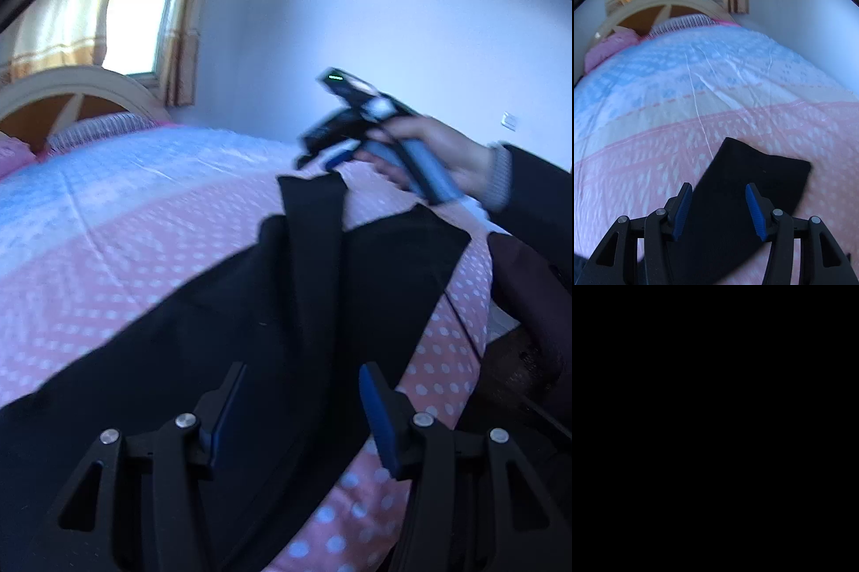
The pink dotted bedspread seen at (91, 282) or the black pants seen at (205, 352), farther from camera?

the pink dotted bedspread

The spot at pixel (221, 211) or the spot at pixel (416, 333), farther from camera?

the spot at pixel (221, 211)

The spot at pixel (138, 476) or the spot at pixel (423, 320), farther from camera?

the spot at pixel (423, 320)

The spot at pixel (377, 414) or the spot at pixel (203, 96), farther from camera?

the spot at pixel (203, 96)

Kindly provide the distance between the black pants seen at (205, 352) and the pink dotted bedspread seen at (91, 282). I need it in m.

0.158 m

How far away does the spot at pixel (255, 334) sit from the point where this was shot in m?

0.177 m

Now find how far the spot at pixel (416, 333) is from the spot at pixel (423, 320). I need it in m.

0.022 m

